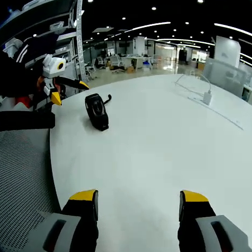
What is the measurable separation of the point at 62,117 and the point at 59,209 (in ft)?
1.122

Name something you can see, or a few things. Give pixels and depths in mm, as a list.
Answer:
- tape measure [97,111]: 308 mm

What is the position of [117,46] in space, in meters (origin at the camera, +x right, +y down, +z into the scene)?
(-0.567, -4.122, 4.959)

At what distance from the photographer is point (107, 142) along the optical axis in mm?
275

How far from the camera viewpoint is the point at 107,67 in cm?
435.1

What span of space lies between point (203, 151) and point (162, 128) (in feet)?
0.411

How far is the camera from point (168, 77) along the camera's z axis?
726 millimetres

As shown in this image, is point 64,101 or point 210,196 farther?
point 64,101

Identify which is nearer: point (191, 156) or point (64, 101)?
point (191, 156)

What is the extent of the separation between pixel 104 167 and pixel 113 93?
387 millimetres

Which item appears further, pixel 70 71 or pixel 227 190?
pixel 70 71

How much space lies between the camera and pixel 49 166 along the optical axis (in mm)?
250

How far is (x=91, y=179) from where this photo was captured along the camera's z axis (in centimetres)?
19.8

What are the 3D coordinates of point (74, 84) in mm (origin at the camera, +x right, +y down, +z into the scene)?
(-207, -166, 410)

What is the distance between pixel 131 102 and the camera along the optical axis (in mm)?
431

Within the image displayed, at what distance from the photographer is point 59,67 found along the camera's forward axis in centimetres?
30.6

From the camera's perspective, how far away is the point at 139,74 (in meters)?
3.492

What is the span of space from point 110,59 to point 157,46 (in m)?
2.521
